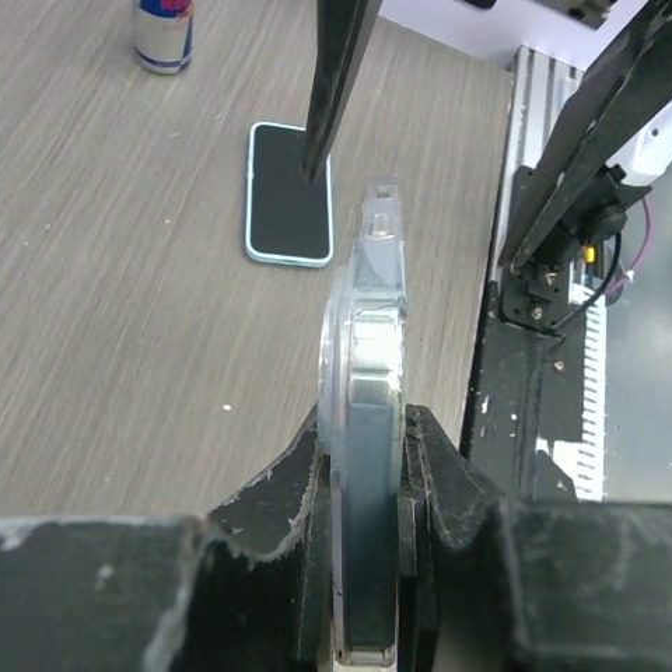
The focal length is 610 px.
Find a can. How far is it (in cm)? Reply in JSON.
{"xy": [170, 41], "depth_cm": 55.0}
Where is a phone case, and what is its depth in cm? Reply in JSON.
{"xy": [256, 255], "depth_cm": 52.0}
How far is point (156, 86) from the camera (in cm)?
57.5
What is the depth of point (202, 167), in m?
0.551
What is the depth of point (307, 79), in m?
0.639
